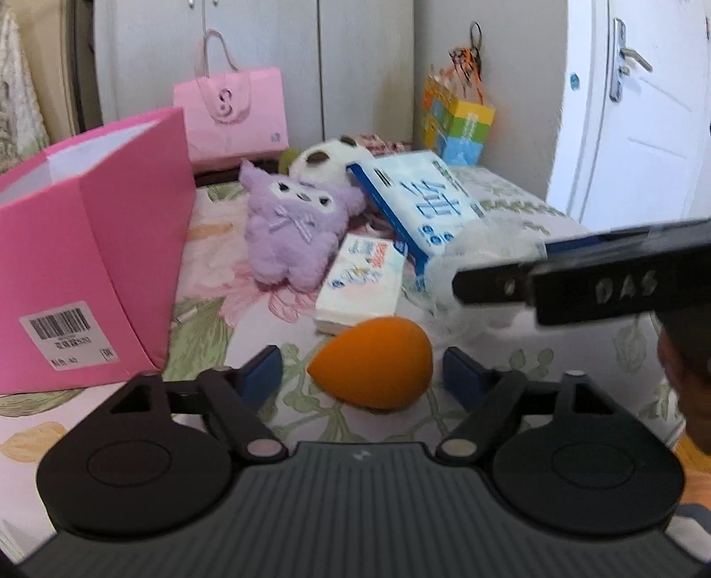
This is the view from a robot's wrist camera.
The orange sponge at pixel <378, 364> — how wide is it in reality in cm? about 5.2 cm
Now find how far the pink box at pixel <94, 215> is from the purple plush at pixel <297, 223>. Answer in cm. about 13.0 cm
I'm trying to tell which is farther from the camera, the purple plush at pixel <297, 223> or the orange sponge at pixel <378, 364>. the purple plush
